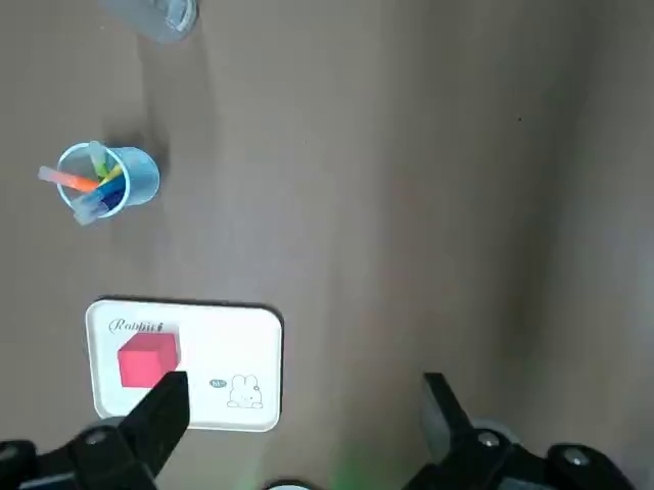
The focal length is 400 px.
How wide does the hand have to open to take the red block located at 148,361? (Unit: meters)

About 0.083 m

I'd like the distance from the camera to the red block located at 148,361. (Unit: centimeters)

About 57.3 cm

